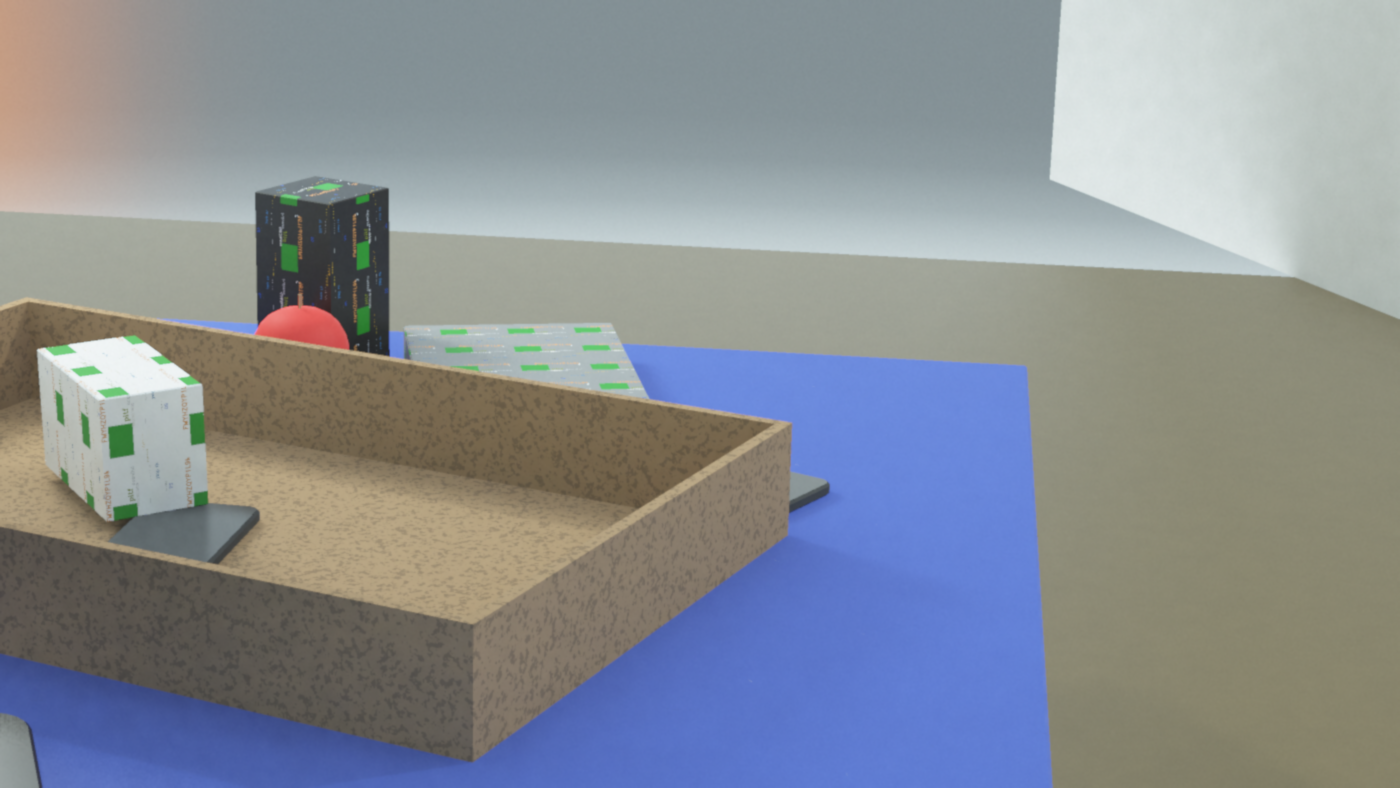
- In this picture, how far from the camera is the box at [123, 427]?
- Roughly 1.66 m.
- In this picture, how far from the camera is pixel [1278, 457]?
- Roughly 4.88 m.
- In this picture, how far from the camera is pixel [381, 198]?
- Roughly 2.02 m.
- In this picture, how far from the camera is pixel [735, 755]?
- Roughly 1.38 m.
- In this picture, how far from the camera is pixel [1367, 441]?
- Roughly 4.99 m.
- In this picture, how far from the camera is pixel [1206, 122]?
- Roughly 6.50 m.
